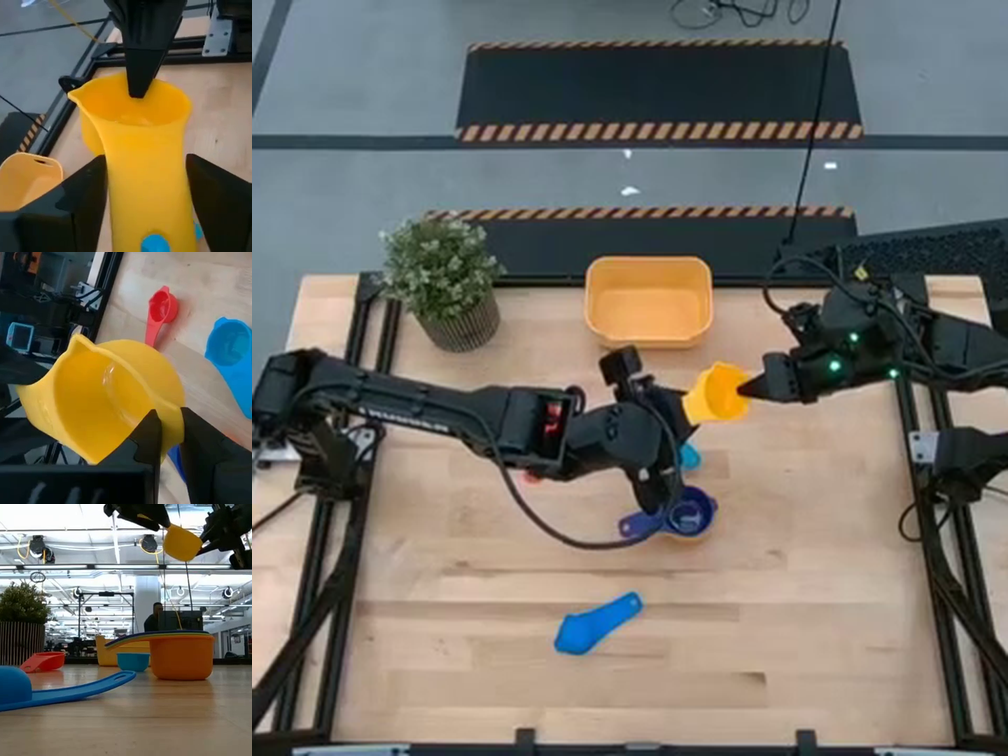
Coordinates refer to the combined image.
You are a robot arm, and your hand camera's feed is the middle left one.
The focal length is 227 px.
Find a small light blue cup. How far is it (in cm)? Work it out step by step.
Pixel: (234, 346)
Edge pixels: (227, 318), (239, 407)
Size in pixels = √((239 - 227)² + (407 - 318)²) = 90 px
True size ≈ 12.0 cm
Distance = focal length · true size / size in pixels = 227 · 12.0 / 90 = 30.3 cm
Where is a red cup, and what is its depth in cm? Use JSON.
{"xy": [160, 308], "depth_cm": 43.7}
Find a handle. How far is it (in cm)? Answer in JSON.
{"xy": [165, 416], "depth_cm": 9.1}
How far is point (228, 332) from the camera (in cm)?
31.9
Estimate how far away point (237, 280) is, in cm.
33.3
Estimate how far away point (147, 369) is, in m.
0.100
